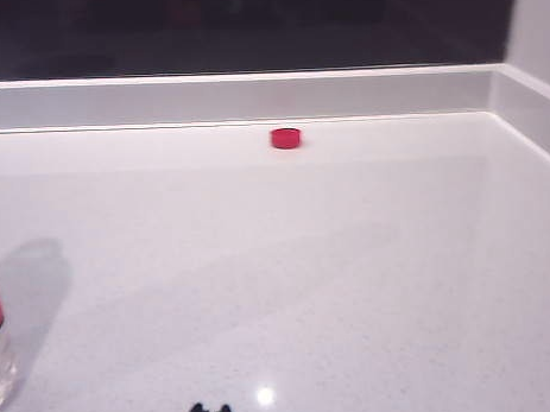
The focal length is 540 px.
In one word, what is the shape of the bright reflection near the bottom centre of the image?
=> Round
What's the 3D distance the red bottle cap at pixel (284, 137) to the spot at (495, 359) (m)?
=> Roughly 0.332 m.
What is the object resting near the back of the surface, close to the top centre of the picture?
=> It is a small red object that looks like a bottle cap.
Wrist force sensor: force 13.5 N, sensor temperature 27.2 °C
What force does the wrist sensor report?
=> The wrist sensor reports a force of 13.5 N.
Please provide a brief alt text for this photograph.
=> Pale countertop seen from a robot's gripper
